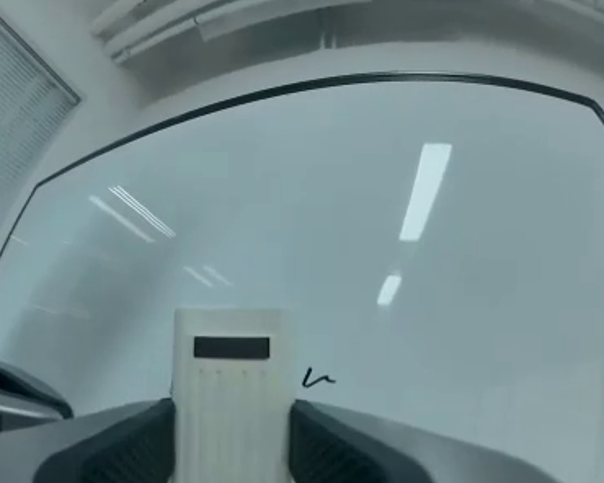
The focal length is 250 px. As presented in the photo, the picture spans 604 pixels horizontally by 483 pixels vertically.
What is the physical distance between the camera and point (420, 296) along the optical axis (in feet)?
0.542

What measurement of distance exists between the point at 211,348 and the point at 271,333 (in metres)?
0.028

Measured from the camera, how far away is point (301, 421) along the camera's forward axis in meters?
0.087

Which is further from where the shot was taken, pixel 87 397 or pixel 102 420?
pixel 87 397

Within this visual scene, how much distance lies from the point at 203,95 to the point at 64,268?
3.032 ft

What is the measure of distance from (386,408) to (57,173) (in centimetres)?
80.4

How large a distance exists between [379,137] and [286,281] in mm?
171

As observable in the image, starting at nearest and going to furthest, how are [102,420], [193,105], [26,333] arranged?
[102,420], [26,333], [193,105]

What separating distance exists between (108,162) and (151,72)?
3.908 ft

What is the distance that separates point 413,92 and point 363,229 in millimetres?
205

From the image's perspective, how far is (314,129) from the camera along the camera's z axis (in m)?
0.270

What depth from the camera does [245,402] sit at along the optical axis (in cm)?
9.1

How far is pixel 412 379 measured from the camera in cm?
13.9

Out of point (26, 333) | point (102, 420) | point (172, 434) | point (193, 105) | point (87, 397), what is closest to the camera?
point (102, 420)

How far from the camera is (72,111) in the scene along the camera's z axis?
0.795 metres

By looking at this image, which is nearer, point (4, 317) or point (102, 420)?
point (102, 420)

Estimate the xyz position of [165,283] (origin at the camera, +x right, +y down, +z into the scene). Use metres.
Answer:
(-0.126, 0.037, 0.203)

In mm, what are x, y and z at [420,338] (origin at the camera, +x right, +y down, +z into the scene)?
(78, 59, 151)

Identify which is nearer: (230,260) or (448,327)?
(448,327)

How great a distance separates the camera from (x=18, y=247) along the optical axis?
1.087ft

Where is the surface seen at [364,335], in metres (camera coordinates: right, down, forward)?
(0.043, 0.060, 0.158)

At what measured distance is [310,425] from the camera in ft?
0.266

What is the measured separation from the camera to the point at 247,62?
987 mm
